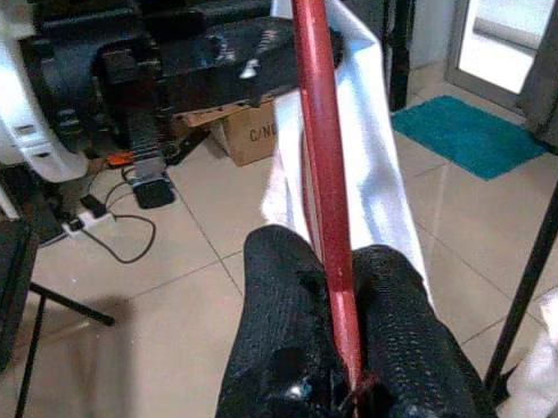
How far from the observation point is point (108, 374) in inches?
41.28

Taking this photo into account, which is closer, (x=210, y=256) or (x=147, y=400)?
(x=147, y=400)

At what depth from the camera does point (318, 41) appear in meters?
0.08

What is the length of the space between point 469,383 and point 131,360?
111.0 centimetres

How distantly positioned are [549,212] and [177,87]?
614 mm

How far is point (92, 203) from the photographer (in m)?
1.44

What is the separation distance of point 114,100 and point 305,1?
0.10 metres

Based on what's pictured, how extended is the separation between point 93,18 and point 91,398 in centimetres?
105.2

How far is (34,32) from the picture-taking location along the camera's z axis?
147mm

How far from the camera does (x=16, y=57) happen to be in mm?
140

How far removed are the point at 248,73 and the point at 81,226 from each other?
137.9 centimetres

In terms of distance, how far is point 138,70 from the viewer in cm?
15.1

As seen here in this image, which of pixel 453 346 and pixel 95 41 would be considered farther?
pixel 95 41

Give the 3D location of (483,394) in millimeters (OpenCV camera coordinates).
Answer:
(29, 26, 63)

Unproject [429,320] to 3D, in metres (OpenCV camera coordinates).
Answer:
(0.023, 0.017, 0.068)

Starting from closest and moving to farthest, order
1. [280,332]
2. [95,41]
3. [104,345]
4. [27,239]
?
[280,332], [95,41], [27,239], [104,345]

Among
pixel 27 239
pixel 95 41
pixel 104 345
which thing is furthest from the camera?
pixel 104 345

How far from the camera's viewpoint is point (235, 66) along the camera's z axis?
0.16 meters

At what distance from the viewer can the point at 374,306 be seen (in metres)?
0.07

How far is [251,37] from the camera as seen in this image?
0.506 ft

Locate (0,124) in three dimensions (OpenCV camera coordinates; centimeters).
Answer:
(-8.9, -2.7, 15.1)

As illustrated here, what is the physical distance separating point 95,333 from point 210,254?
0.34 m

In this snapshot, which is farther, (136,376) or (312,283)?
(136,376)
